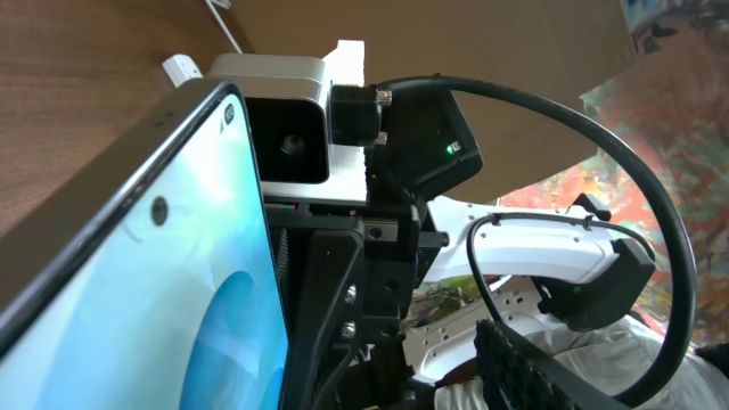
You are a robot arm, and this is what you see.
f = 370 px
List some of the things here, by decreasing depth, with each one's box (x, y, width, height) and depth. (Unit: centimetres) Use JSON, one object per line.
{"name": "colorful abstract painting", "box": [502, 1, 227, 344], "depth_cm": 216.0}
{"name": "cardboard sheet", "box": [231, 0, 403, 203], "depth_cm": 81.8}
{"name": "white plug", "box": [163, 54, 40, 34], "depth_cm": 54.3}

